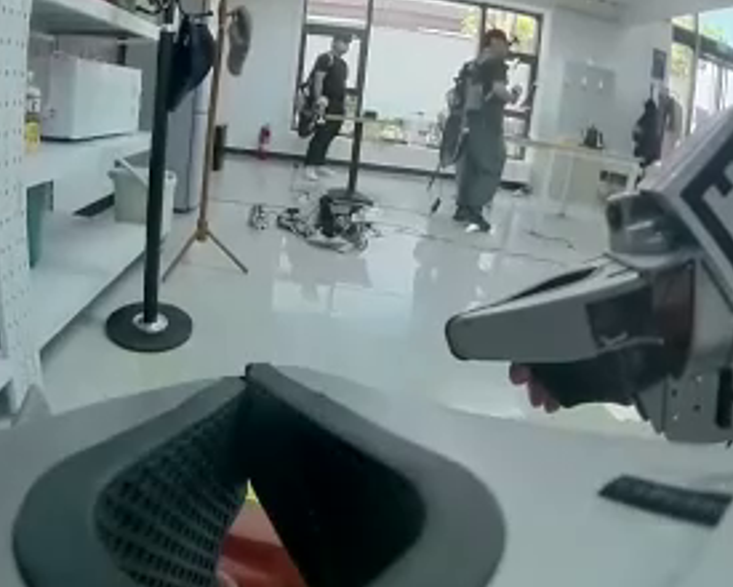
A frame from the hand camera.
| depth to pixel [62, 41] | 1.19 m |
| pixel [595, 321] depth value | 0.20 m |
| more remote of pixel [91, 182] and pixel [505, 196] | pixel [505, 196] |
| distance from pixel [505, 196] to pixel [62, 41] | 5.16 m |
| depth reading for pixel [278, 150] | 4.57 m |
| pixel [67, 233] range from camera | 1.30 m |
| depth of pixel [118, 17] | 0.81 m |
